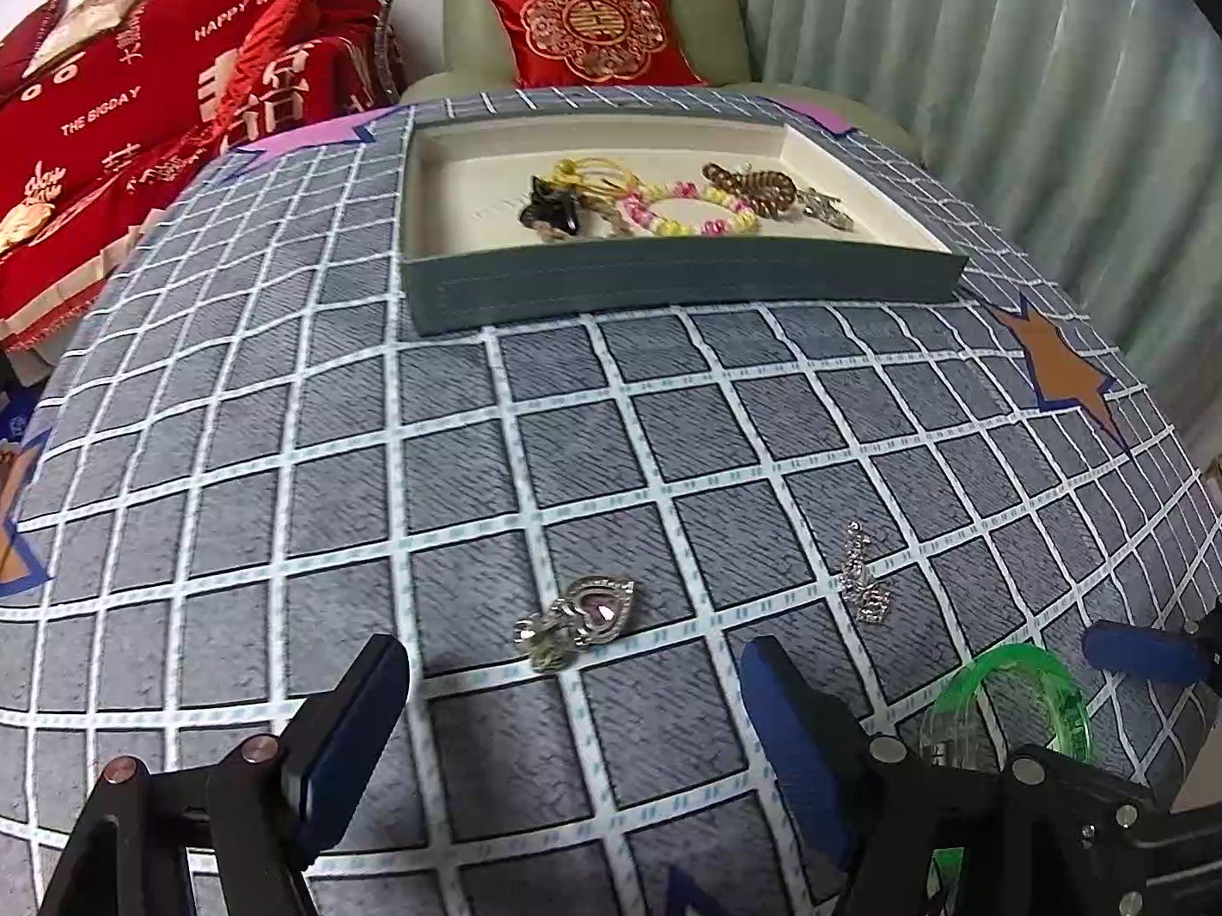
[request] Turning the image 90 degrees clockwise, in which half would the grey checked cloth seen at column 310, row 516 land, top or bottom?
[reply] top
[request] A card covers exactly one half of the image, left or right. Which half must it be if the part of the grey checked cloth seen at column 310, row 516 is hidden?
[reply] left
